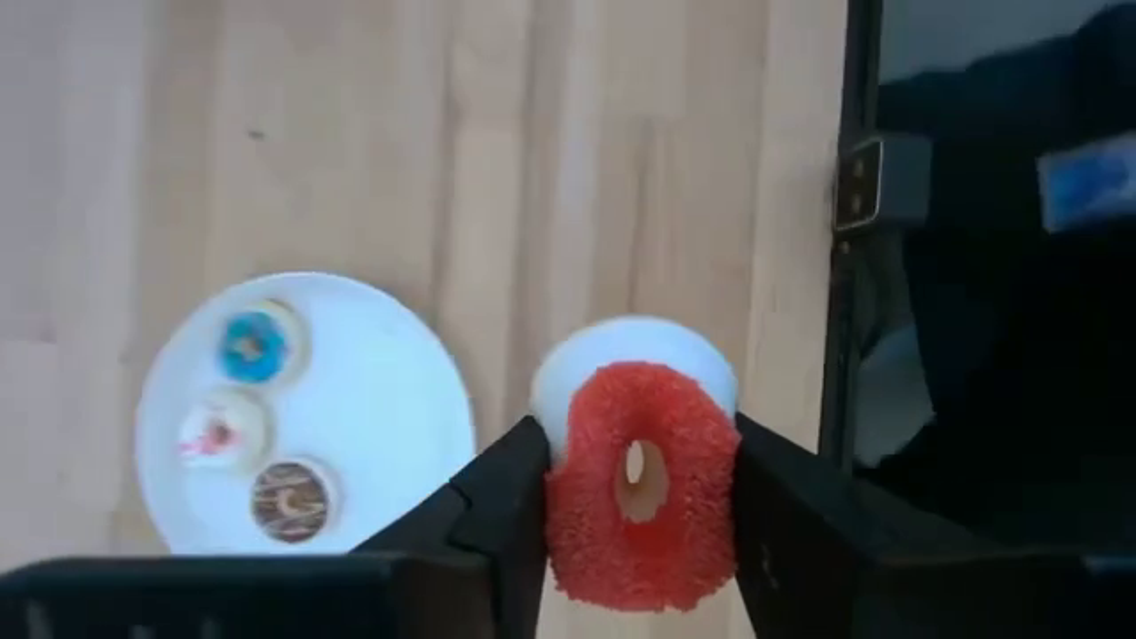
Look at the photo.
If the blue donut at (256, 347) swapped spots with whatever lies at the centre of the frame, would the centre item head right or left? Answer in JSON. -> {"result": "left"}
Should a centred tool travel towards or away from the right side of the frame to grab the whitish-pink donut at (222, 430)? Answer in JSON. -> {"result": "away from"}
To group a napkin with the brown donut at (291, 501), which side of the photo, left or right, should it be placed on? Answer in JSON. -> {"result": "left"}
